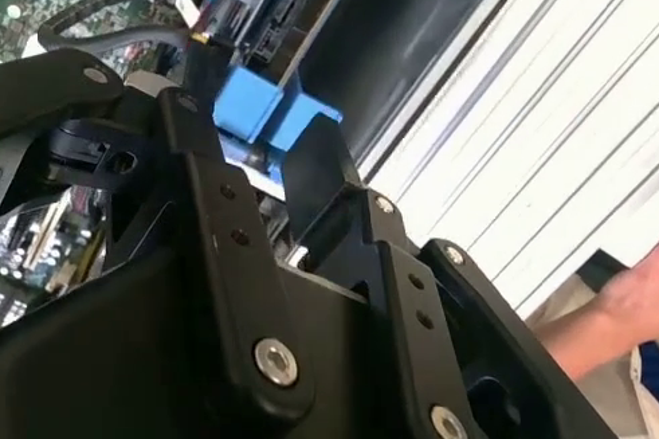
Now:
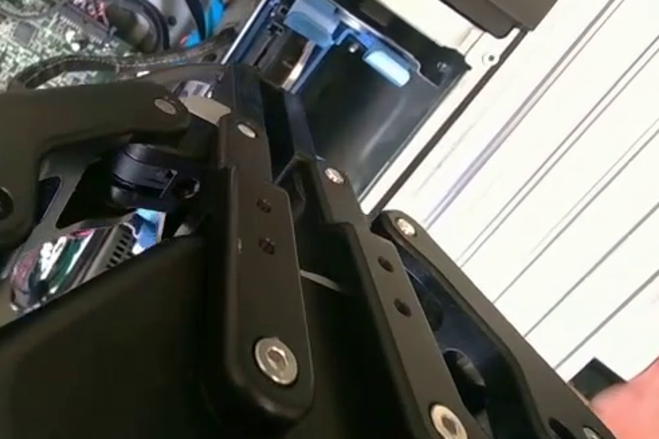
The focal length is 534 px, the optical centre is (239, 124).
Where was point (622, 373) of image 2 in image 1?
[625, 261]
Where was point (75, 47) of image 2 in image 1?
out of view
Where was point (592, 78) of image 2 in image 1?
out of view
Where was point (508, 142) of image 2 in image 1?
[525, 45]
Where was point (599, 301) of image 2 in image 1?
[610, 190]
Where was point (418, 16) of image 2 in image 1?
out of view
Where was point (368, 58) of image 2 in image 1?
out of view
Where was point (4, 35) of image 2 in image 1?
out of view
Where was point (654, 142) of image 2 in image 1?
out of view
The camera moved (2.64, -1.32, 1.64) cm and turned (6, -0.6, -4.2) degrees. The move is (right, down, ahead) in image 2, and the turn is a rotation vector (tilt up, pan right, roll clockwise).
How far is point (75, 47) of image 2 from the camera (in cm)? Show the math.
In image 1: out of view, so can't triangulate
Depth by eye ≈ 32.1 cm
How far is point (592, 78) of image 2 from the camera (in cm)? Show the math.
In image 1: out of view, so can't triangulate
Depth by eye ≈ 32.9 cm
